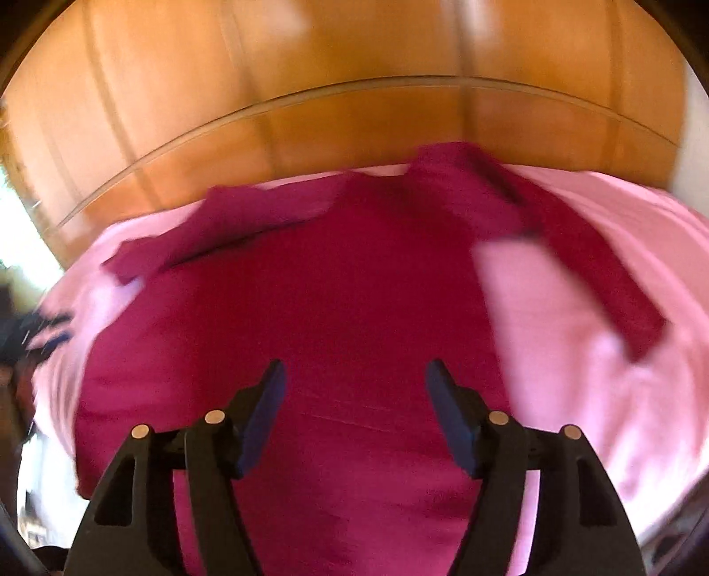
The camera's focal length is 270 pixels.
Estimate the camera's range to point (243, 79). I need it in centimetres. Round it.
Depth: 36 centimetres.
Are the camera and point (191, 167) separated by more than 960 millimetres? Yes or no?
No.
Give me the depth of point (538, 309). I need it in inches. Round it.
7 inches or so.
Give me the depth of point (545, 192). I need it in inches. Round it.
Maybe 10 inches.
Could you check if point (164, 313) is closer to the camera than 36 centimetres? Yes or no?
Yes.
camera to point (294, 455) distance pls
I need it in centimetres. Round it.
About 14 centimetres from the camera.
